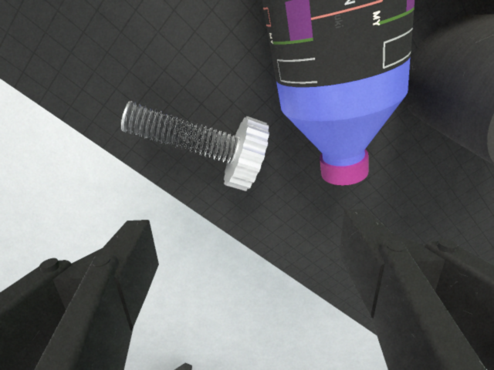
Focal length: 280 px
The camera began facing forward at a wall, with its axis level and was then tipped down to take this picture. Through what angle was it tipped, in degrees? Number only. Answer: 57
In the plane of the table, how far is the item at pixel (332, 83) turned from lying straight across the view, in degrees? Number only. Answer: 76
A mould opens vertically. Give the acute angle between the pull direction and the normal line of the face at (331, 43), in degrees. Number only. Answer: 19
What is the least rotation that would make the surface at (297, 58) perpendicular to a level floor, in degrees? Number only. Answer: 42
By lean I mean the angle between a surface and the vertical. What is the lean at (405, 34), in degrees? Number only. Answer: 50
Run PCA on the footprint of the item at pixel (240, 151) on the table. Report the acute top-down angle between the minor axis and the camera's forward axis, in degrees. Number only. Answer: 21
